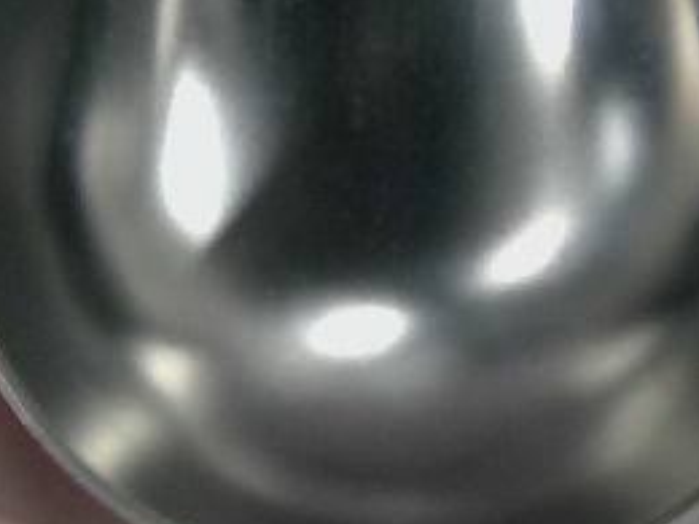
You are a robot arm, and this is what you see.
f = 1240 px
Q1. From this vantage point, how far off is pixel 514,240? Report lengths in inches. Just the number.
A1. 5.6

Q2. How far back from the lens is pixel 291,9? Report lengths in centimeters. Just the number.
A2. 14.8

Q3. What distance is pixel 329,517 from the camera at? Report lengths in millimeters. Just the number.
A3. 127

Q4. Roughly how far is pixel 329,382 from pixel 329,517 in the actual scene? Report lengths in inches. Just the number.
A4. 0.6

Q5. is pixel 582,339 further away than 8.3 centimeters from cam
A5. yes

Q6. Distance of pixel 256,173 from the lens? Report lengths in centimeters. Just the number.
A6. 14.4

